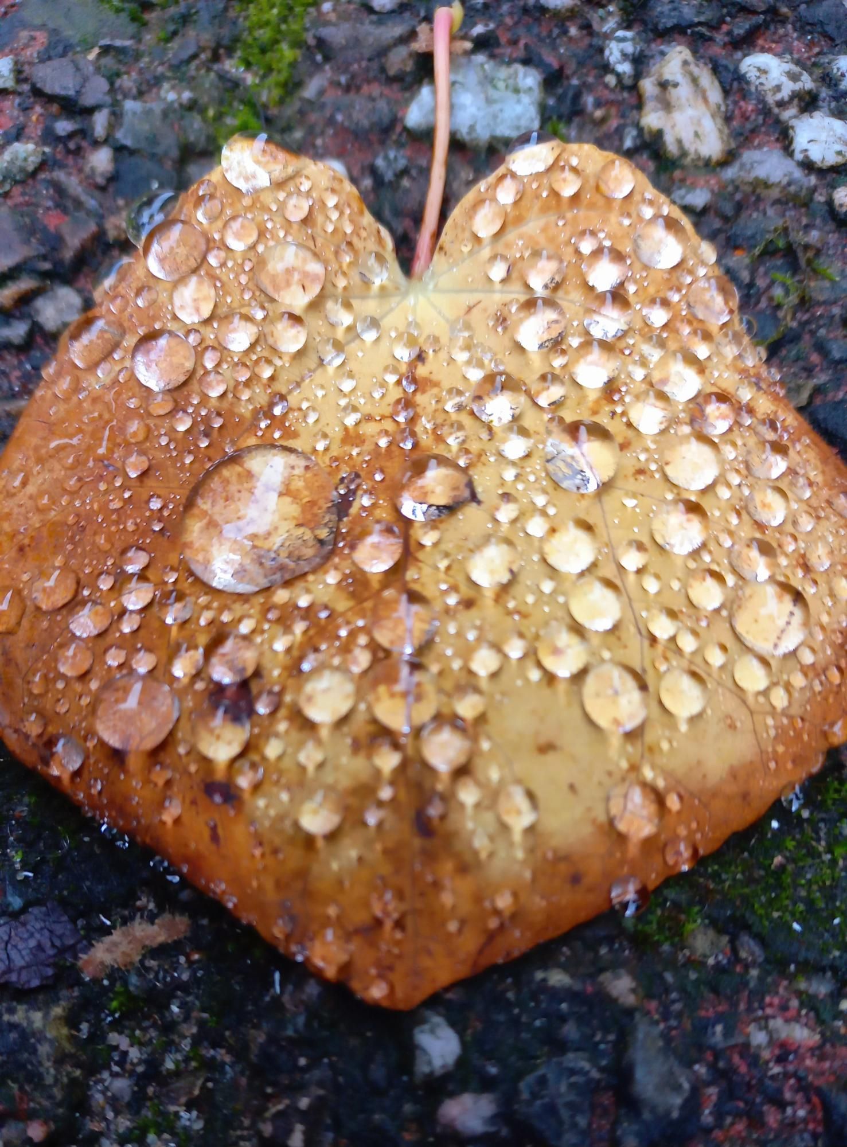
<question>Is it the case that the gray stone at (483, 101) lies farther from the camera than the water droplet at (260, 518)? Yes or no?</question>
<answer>Yes.</answer>
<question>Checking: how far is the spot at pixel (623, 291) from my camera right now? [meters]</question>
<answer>0.071m.</answer>
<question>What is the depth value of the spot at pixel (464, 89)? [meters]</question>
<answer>0.089m.</answer>
